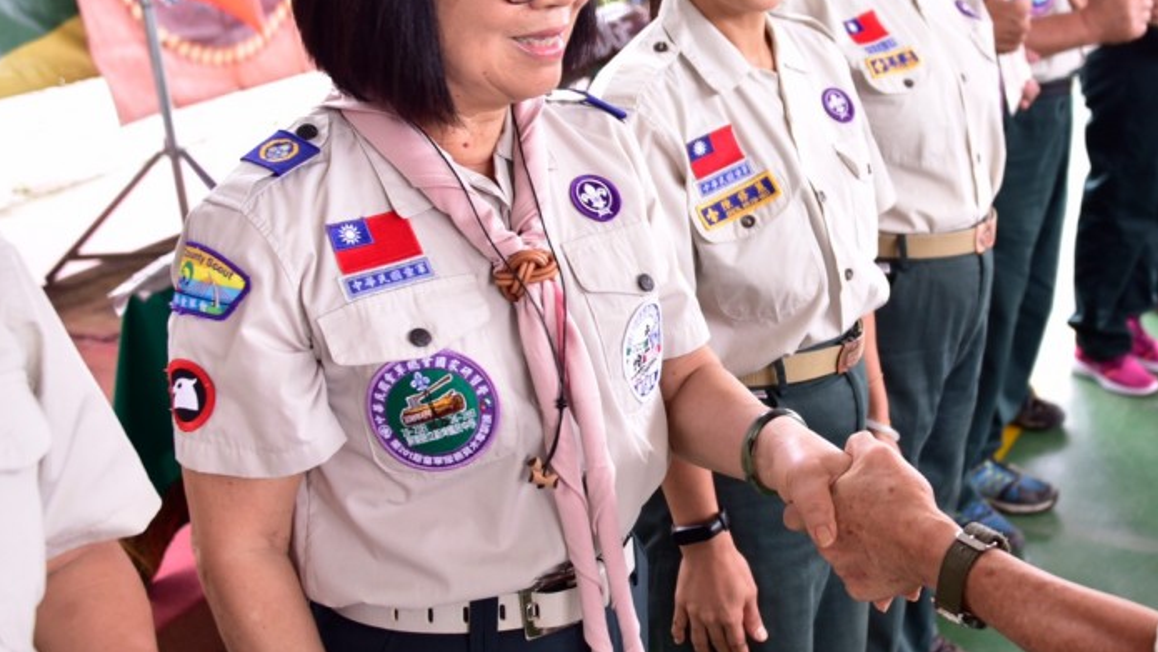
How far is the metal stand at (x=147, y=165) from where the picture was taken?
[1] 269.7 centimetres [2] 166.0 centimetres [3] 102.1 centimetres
1
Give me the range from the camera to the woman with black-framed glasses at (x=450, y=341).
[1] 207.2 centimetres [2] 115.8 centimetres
2
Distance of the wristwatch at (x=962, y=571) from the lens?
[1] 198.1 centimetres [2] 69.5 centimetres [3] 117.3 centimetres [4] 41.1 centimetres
3
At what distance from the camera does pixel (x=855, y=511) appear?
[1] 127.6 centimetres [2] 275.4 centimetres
1
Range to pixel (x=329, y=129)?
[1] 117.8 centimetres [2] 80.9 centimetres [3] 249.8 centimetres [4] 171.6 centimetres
1
